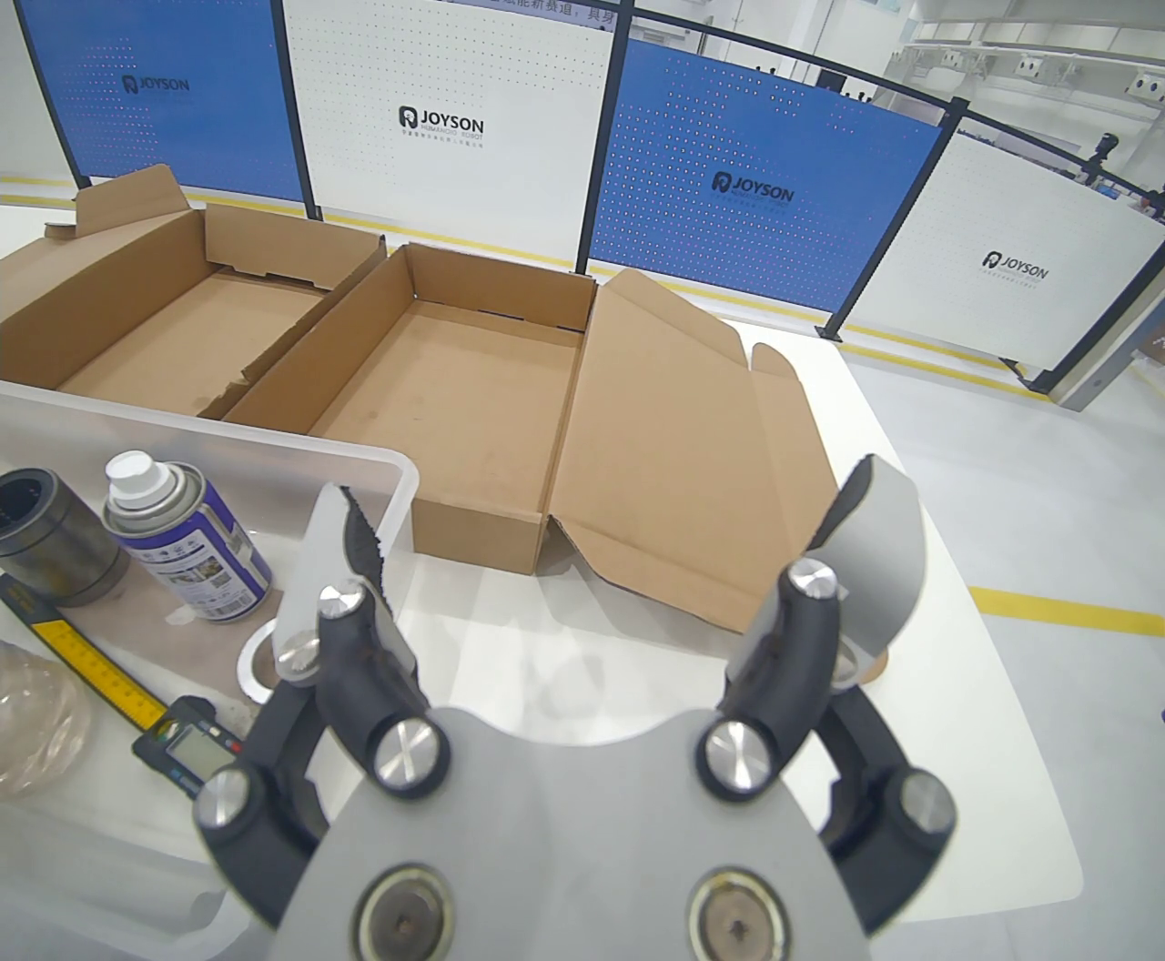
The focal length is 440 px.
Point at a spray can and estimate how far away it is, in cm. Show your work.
Location: (167, 515)
Edges: (147, 569), (219, 497)
Apparent span = sqrt((219 - 147)^2 + (569 - 497)^2) = 102 px
Physical span ≈ 4.6 cm
Distance from the camera = focal length * physical span / apparent span = 440 * 4.6 / 102 = 19.8 cm
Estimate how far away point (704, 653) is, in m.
0.28
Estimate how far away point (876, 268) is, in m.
2.16
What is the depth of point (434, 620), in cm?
27.0
